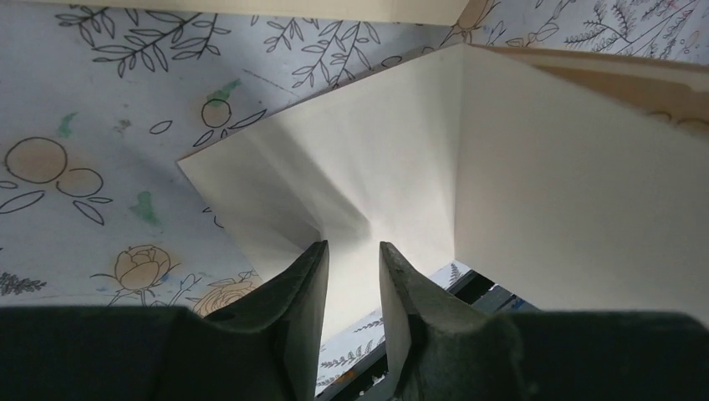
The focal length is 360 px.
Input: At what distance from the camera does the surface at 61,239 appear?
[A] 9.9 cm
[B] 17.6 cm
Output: A
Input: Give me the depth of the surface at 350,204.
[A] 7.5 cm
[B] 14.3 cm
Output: B
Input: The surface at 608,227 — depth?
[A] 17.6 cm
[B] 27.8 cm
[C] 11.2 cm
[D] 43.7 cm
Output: C
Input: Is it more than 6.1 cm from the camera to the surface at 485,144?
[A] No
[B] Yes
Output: B
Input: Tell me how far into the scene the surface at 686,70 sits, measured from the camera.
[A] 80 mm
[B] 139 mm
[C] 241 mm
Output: A
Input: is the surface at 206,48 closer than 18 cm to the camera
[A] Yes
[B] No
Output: A
